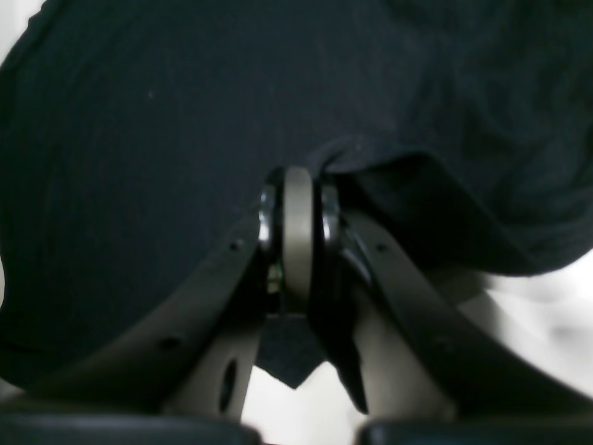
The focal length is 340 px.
Can you tell me whether pixel (410, 301) or pixel (551, 195) is closer to the camera?
=> pixel (410, 301)
What's the distance between pixel (561, 106) and pixel (562, 340)?
=> approx. 10.1 centimeters
depth from camera for pixel (561, 106)
=> approx. 13.4 centimeters
Tell me the distance between the camera and pixel (517, 29).
=> approx. 15.3 centimeters
Where along the depth axis is pixel (552, 96), counting from the camera?
=> approx. 13.8 centimeters
Quick one: pixel (562, 340) nearer the lens than pixel (295, 225)? (yes/no)
=> no
